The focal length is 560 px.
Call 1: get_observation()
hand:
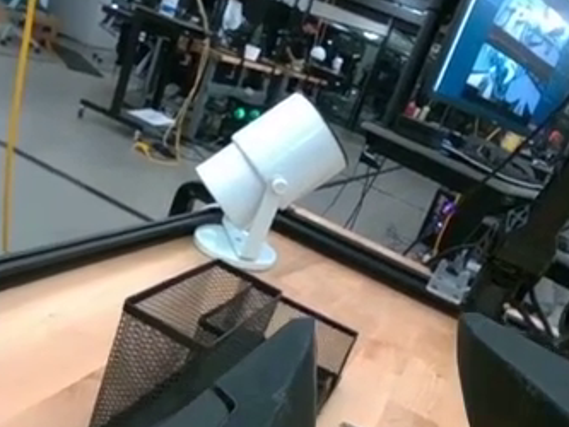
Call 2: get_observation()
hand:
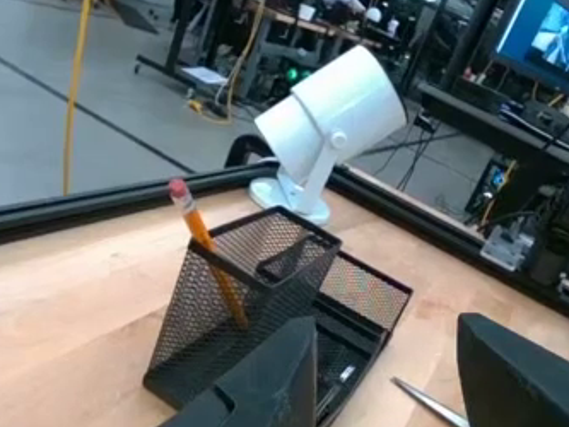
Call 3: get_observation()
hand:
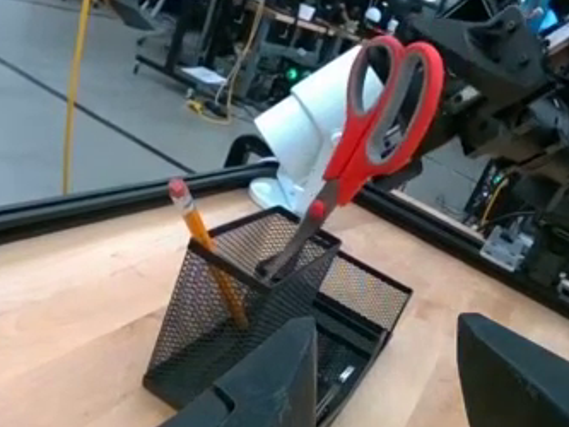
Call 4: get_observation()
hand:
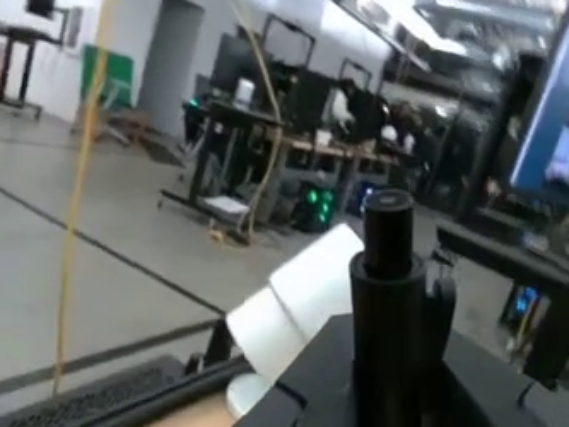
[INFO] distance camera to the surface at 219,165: 460cm
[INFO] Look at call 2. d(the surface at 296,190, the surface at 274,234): 27cm
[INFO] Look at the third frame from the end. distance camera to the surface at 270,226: 37cm
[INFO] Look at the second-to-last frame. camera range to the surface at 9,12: 423cm
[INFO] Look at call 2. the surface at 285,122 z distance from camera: 60cm
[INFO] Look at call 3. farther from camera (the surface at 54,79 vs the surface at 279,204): the surface at 54,79
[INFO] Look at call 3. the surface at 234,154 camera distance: 76cm
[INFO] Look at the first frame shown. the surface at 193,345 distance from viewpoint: 28cm
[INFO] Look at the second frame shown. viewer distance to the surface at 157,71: 431cm
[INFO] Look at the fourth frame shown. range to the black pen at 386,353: 8cm
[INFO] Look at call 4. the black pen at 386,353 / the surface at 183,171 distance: 550cm
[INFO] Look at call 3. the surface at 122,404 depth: 30cm
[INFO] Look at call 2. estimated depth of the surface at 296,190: 64cm
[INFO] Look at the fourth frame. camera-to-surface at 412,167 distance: 504cm
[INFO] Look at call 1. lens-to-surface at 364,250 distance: 79cm
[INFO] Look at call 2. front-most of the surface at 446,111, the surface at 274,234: the surface at 274,234
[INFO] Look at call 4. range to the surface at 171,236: 384cm
